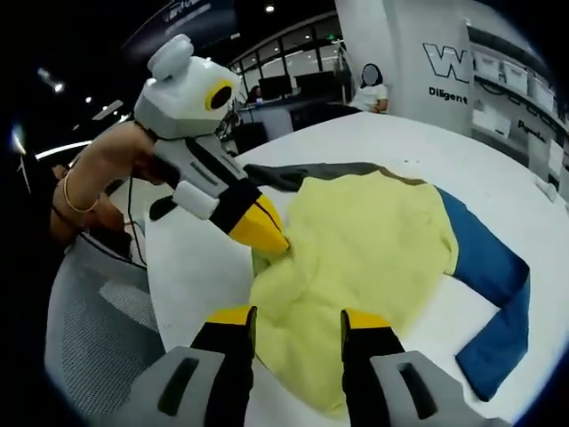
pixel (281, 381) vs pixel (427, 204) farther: pixel (427, 204)
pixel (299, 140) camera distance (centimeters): 62
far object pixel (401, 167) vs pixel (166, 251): pixel (401, 167)
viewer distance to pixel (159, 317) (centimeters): 19
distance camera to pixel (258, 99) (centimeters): 229
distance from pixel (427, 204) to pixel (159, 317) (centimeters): 44
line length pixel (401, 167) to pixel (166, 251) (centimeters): 53
